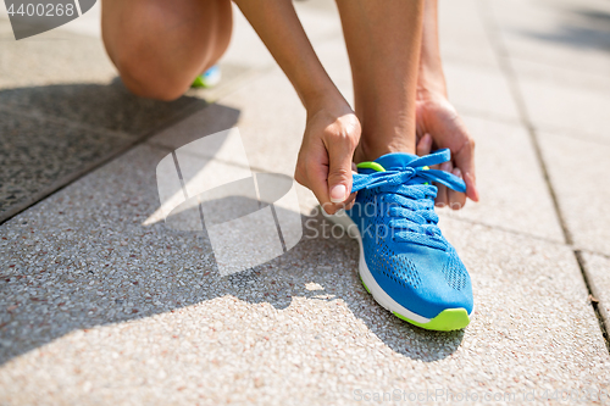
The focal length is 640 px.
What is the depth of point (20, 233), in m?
0.680
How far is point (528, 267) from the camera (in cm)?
78.0
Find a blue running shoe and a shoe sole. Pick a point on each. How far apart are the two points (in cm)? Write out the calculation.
Blue running shoe: pixel (408, 242), depth: about 68.4 cm
Shoe sole: pixel (391, 304), depth: about 66.3 cm
Gap across the image: about 6.6 cm
Depth gap = 68.4 - 66.3 = 2.1 cm
Distance = sqrt(gap across the image^2 + depth gap^2) = sqrt(6.6^2 + 2.1^2) = 6.9 cm
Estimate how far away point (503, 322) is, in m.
0.686
